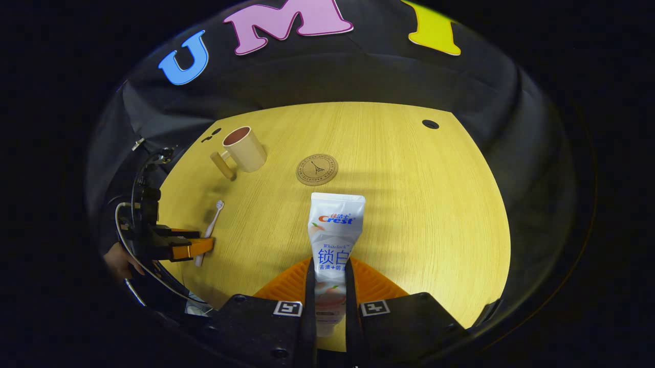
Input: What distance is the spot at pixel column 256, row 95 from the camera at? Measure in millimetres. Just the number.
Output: 511
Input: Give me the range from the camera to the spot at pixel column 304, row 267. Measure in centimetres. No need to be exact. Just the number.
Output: 12
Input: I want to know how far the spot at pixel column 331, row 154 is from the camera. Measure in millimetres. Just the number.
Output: 384
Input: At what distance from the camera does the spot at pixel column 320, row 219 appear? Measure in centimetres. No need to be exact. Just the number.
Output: 13
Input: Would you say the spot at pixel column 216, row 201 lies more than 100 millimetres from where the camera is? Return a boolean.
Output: true
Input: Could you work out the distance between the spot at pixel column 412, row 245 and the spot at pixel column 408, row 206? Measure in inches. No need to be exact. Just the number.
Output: 3
